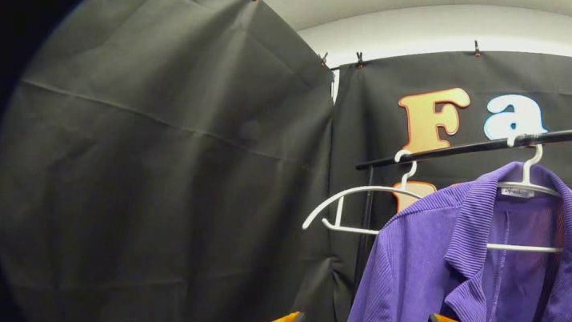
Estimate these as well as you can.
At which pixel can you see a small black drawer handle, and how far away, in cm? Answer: I don't see the small black drawer handle anywhere in the frame.
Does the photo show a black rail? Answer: yep
